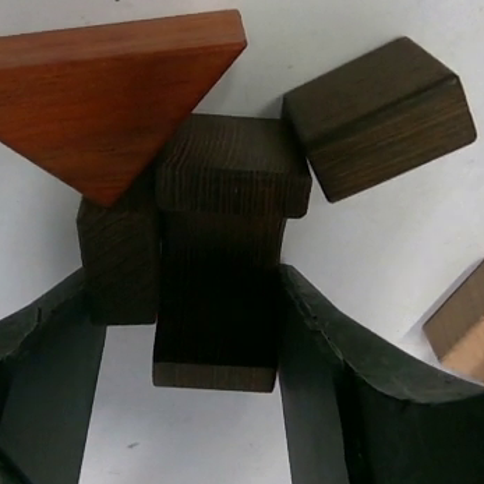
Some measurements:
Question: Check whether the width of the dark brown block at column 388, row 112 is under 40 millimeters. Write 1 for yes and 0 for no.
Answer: 1

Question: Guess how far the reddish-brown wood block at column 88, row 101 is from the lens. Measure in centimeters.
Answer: It's 10.3 centimeters away.

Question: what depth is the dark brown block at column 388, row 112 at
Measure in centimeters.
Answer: About 10.1 centimeters.

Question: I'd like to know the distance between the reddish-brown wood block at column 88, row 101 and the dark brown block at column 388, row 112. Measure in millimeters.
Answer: That's roughly 56 millimeters.

